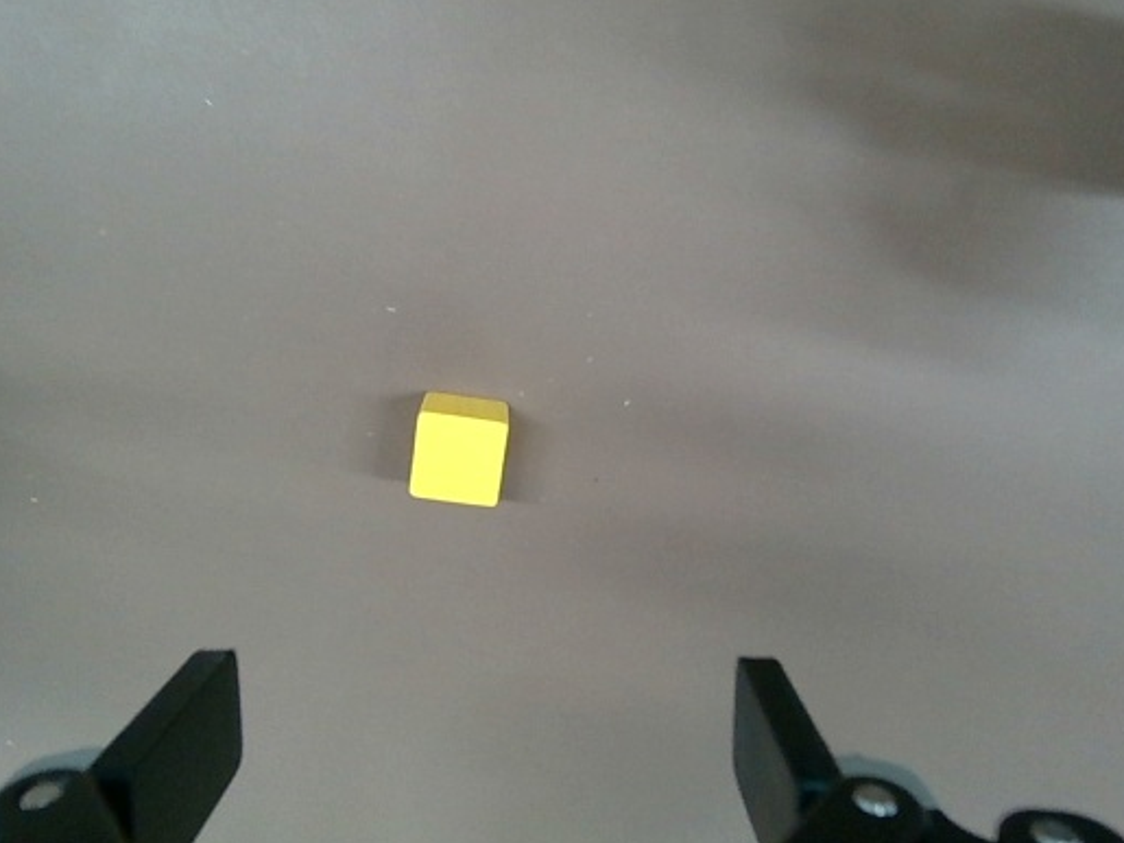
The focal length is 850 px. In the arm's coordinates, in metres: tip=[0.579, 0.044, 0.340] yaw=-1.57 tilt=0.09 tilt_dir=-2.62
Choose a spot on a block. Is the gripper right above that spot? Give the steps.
Block: pixel (459, 448)
Spot straight below the gripper: (499, 358)
Offset right in the image ≈ -0.023 m
Offset up in the image ≈ -0.042 m
Image right, in the arm's axes = (cos(yaw), sin(yaw)) = (cos(-1.57), sin(-1.57)) = (0.001, -1.000)
Image up, in the arm's axes = (-sin(yaw), cos(yaw)) = (1.000, 0.001)
Move = offset right · image right + offset up · image up = -0.023 · (0.001, -1.000) + (-0.042) · (1.000, 0.001) = (-0.042, 0.023) m
Goal = tip + move = (0.579, 0.044) + (-0.042, 0.023) = (0.537, 0.067) m
Distance to move = √((-0.042)² + 0.023²) = 0.048 m
Lined up (within 0.02 m)? 0.048 ≥ 0.02, so no
